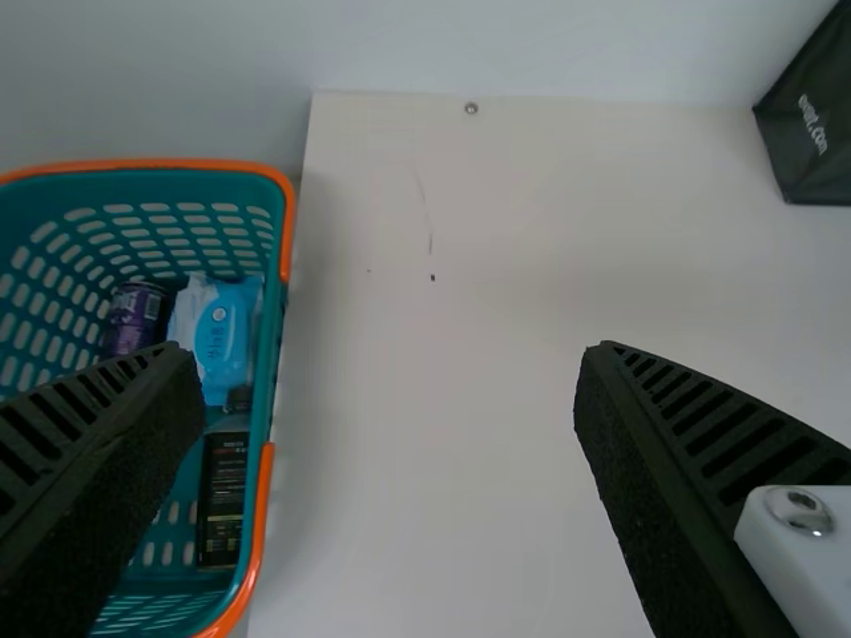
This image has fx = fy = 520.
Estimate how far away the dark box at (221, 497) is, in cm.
43.3
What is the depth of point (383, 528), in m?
0.377
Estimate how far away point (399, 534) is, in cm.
37.5
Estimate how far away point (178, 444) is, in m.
0.104
